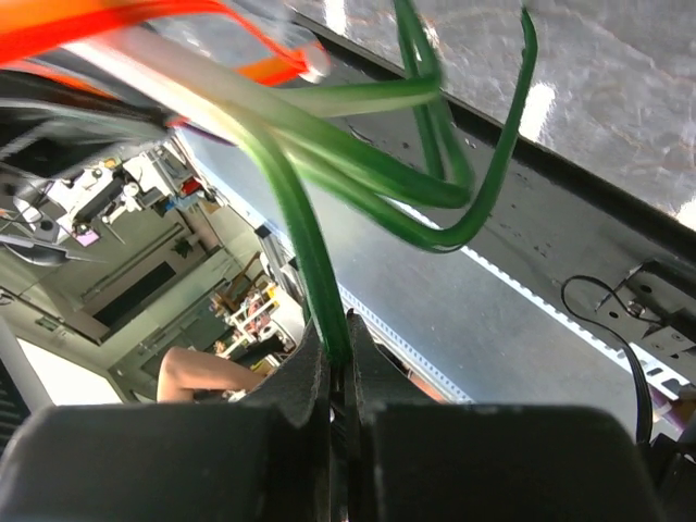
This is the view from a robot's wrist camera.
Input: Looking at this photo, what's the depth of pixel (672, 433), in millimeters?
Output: I'd estimate 329 millimeters.
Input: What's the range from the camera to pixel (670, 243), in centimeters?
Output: That's 23.1 centimeters.
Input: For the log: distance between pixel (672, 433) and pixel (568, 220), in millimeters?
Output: The distance is about 205 millimeters.
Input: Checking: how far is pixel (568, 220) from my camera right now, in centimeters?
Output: About 27.1 centimeters.
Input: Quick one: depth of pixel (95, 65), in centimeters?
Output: About 13.6 centimeters from the camera.
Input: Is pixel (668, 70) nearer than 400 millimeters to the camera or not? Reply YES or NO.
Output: YES
